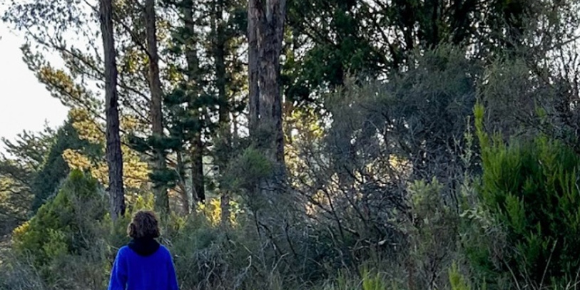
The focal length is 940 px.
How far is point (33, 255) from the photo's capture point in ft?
57.1

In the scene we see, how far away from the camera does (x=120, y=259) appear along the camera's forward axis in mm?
8026

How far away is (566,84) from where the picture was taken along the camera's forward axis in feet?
27.8

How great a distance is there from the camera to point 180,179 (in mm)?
28568

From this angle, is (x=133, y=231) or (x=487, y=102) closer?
(x=133, y=231)

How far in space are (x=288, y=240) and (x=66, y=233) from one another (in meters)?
7.55

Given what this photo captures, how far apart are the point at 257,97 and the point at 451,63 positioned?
191 inches

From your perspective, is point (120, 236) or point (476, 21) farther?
point (476, 21)

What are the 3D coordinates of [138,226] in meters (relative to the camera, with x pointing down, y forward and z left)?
(0.70, 8.03, 1.30)

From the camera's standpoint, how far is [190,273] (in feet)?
41.5

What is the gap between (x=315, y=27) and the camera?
21.3m

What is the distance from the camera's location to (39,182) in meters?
42.9

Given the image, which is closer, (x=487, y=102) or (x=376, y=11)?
(x=487, y=102)

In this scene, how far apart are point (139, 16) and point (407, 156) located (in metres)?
19.9

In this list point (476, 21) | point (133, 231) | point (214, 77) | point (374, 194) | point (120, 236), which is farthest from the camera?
point (214, 77)

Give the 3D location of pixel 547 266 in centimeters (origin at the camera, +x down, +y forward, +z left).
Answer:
(99, 758, -211)

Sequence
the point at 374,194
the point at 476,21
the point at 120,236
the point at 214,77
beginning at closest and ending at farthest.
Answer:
the point at 374,194
the point at 120,236
the point at 476,21
the point at 214,77

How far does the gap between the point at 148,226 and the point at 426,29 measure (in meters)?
12.6

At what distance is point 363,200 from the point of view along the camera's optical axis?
437 inches

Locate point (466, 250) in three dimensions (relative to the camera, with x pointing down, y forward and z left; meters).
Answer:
(0.92, 8.11, -1.54)

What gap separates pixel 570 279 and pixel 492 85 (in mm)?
4563

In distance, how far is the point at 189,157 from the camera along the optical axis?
30443 millimetres

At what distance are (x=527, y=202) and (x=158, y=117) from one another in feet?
69.3
